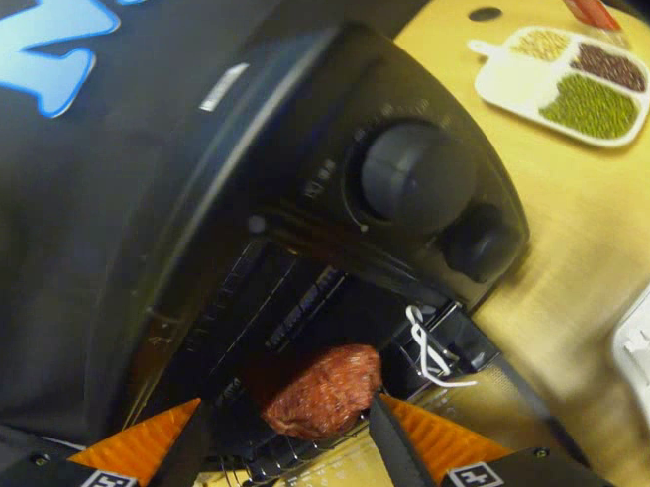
[request] How far off is the black electric oven seen at column 330, row 137 from whoever took this picture?
[reply] ~82 mm
[request] From this vantage point, how far off is point column 337, row 183?
[reply] ~92 mm
[request] Give me the range from the camera to point column 65, row 396.
[reply] ~374 mm
[request] From this vantage point, how far off is point column 269, row 114?
[reply] ~73 mm
[request] Please tell me the depth of point column 349, row 252 as seen from the camera.
[reply] ~113 mm
[request] I'd like to know which is nearer the camera: point column 22, row 207 or point column 54, row 424.
[reply] point column 22, row 207
